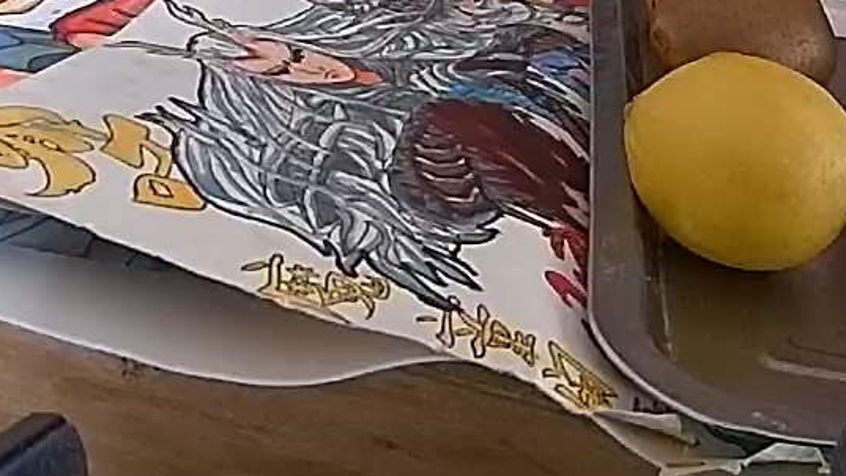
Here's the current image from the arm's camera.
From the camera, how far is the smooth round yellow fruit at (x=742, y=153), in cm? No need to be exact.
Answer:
28
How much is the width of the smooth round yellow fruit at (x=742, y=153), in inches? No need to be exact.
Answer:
2
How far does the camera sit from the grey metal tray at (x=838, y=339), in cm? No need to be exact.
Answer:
28
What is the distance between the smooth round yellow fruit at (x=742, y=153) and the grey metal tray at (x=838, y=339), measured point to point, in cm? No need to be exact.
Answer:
5
